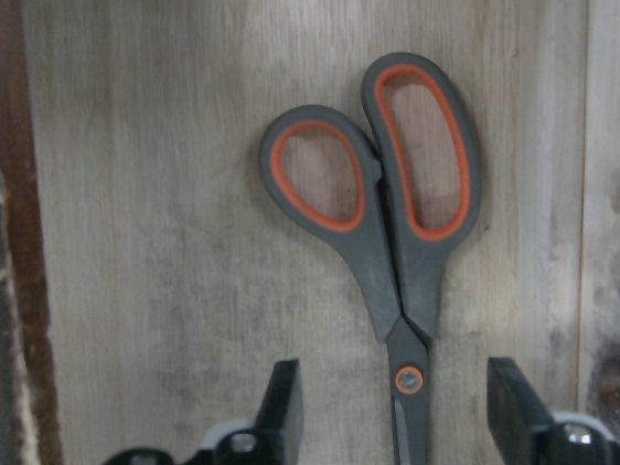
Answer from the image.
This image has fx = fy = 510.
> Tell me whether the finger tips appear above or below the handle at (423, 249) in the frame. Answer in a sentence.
In the frame, the finger tips are below the handle at (423, 249).
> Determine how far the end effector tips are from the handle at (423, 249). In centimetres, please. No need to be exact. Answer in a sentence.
Measured from the fingertips, the handle at (423, 249) is 5 centimetres away.
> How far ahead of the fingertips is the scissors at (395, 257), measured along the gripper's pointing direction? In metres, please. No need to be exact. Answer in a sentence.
The forward offset of the scissors at (395, 257) from the gripper's fingertips along the approach axis is 0.03 metres.
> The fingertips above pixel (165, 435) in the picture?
Yes.
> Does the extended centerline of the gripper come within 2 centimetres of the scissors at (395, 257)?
No
